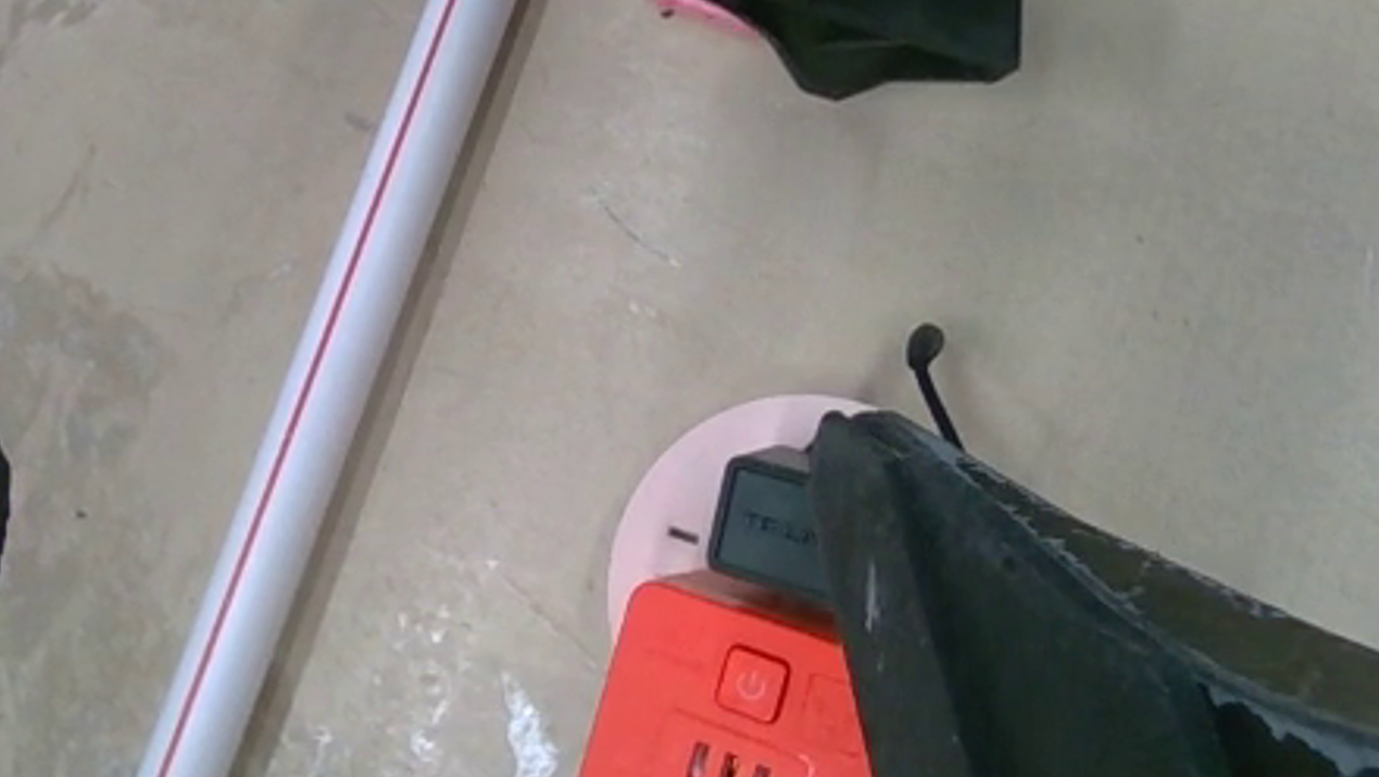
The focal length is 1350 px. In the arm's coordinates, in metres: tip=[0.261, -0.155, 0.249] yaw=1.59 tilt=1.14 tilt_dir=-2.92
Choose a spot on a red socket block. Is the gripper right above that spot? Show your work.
Red socket block: pixel (731, 762)
Going straight down, the gripper lands at: (747, 503)
Offset right in the image ≈ -0.005 m
Offset up in the image ≈ -0.052 m
Image right, in the arm's axes = (cos(yaw), sin(yaw)) = (cos(1.59), sin(1.59)) = (-0.019, 1.000)
Image up, in the arm's axes = (-sin(yaw), cos(yaw)) = (-1.000, -0.019)
Move = offset right * image right + offset up * image up = -0.005 * (-0.019, 1.000) + (-0.052) * (-1.000, -0.019) = (0.052, -0.004) m
New position = tip + move = (0.261, -0.155) + (0.052, -0.004) = (0.313, -0.159) m
Distance to move = sqrt(0.052^2 + (-0.004)^2) = 0.052 m
Lined up (within 0.02 m)? 0.052 >= 0.02, so no
